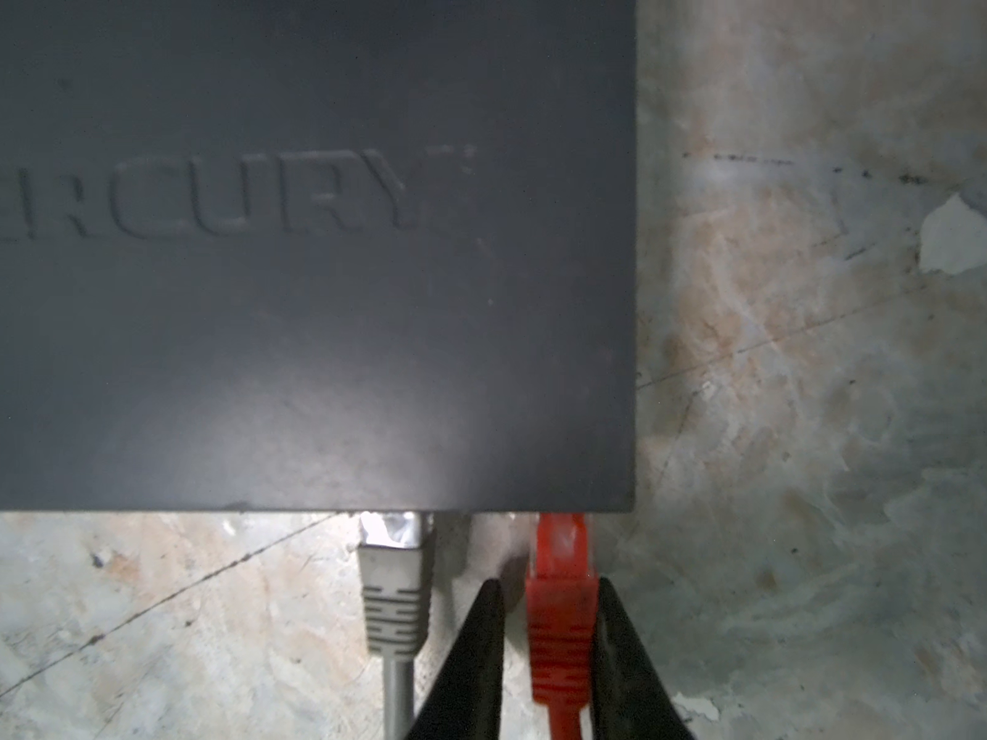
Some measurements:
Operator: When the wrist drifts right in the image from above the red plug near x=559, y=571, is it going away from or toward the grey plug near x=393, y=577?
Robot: away from
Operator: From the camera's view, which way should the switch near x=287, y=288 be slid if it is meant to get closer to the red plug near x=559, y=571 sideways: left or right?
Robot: right
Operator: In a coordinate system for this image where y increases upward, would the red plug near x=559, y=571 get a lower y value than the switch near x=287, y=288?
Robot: yes
